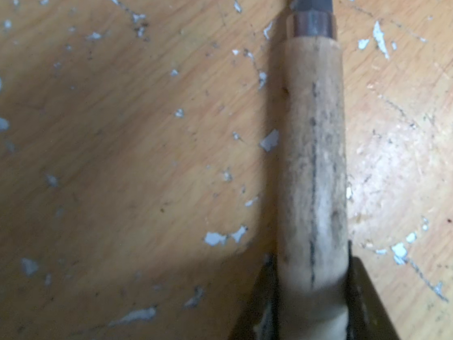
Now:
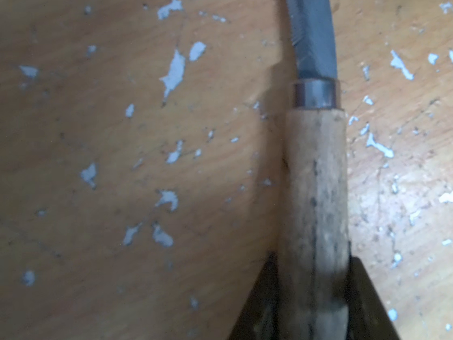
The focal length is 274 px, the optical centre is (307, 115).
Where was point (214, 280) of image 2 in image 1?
[70, 149]
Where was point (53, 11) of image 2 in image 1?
out of view
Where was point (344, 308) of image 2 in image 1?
on the gripper
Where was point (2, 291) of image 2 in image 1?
out of view
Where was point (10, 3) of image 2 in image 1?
out of view
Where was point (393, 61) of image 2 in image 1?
out of view
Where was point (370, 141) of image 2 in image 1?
out of view
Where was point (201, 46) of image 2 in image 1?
out of view
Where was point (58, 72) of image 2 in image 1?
out of view
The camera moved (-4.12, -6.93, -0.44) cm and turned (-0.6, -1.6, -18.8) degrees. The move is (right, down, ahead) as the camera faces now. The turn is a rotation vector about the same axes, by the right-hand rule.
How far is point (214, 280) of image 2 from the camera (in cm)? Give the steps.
In image 1: (70, 149)
Lens distortion: small, but non-square pixels can throw off triangulation
Depth ~ 9.5 cm
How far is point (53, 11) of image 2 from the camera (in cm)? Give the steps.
In image 1: out of view, so can't triangulate
Depth ~ 8.7 cm
